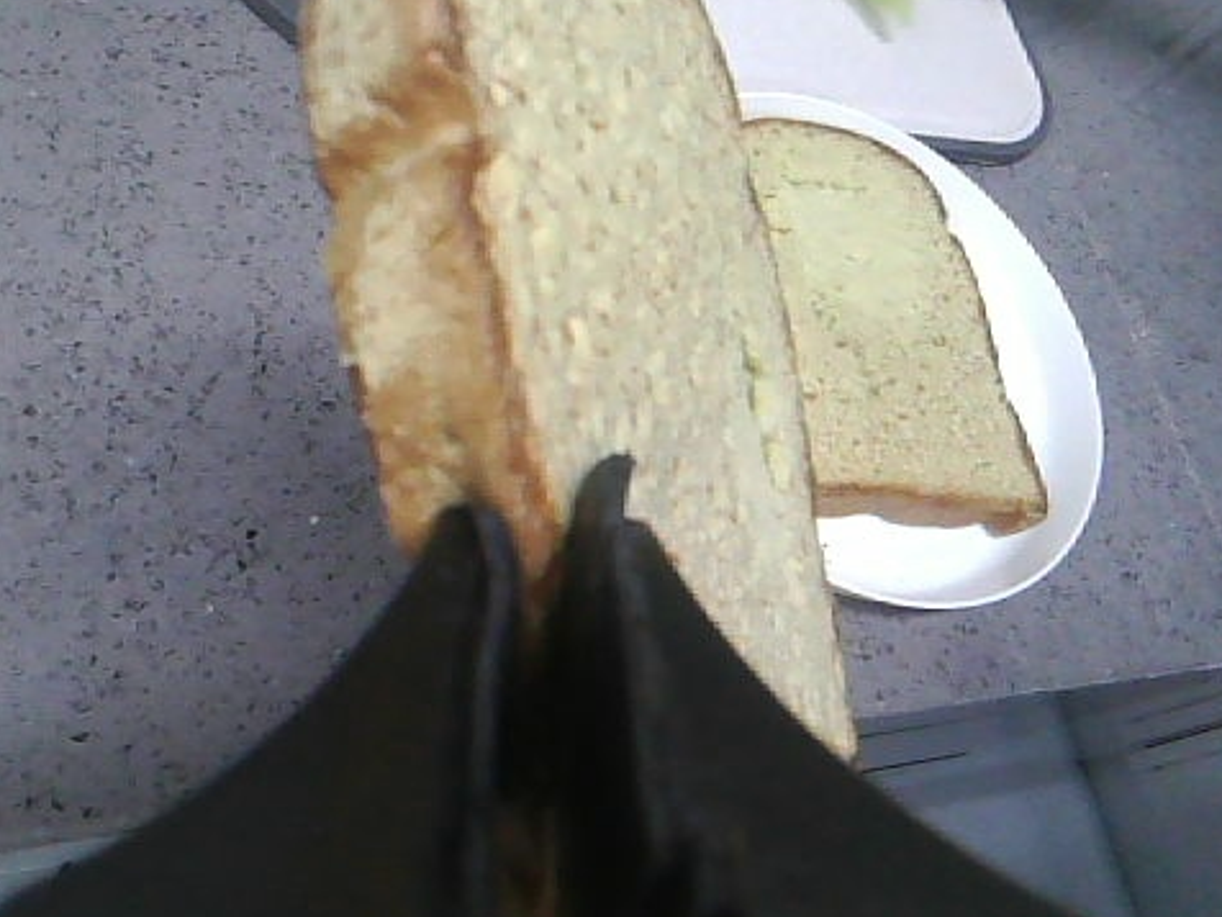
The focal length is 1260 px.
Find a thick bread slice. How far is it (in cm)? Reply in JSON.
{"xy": [910, 419], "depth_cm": 38.5}
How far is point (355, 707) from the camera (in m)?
0.083
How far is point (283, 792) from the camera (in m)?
0.071
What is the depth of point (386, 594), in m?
0.320
